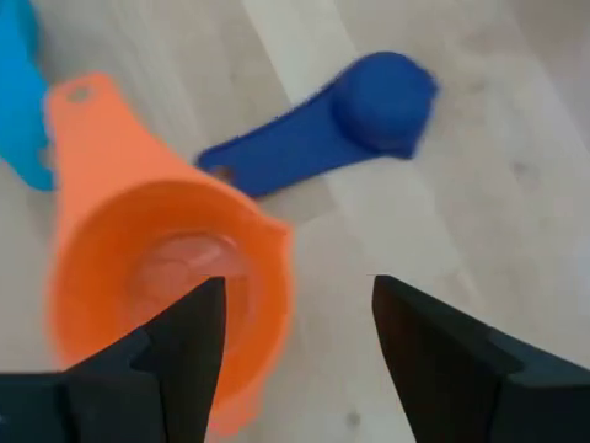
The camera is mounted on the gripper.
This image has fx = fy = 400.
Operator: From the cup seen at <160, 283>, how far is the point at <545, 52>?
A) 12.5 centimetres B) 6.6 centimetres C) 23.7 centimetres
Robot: C)
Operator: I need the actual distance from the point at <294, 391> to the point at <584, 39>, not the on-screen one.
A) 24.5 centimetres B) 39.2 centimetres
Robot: A)
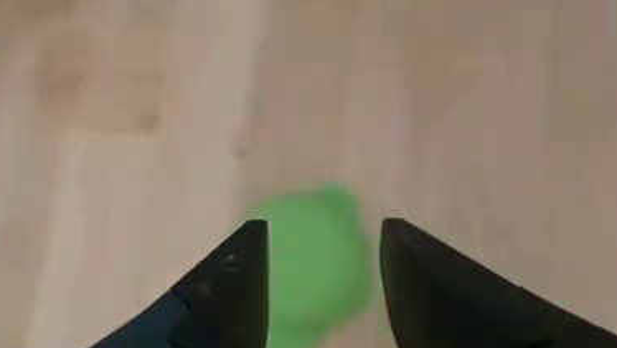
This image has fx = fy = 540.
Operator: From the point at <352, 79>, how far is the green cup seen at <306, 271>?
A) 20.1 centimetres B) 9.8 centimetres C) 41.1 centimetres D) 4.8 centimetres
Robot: B)
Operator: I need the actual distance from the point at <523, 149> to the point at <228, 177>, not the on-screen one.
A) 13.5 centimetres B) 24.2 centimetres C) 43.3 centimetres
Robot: A)
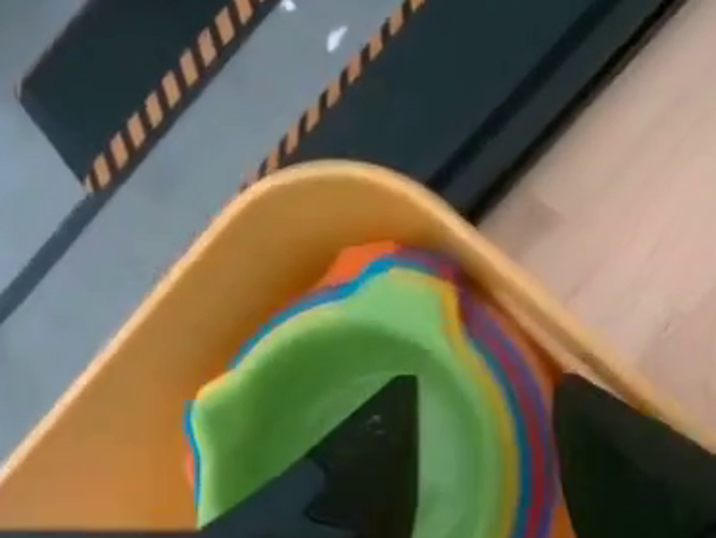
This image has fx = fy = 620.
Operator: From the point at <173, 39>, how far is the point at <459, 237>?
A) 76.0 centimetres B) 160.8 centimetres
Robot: B)
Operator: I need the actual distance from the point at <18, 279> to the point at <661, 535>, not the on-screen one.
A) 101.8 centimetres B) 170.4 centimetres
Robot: B)
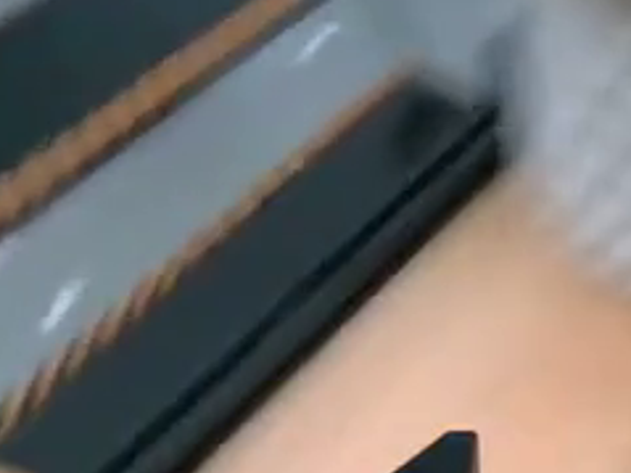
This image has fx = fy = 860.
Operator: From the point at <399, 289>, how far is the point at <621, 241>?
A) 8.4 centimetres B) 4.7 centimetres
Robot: A)
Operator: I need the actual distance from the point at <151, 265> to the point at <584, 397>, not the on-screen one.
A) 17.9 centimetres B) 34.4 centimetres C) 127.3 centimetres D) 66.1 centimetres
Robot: A)
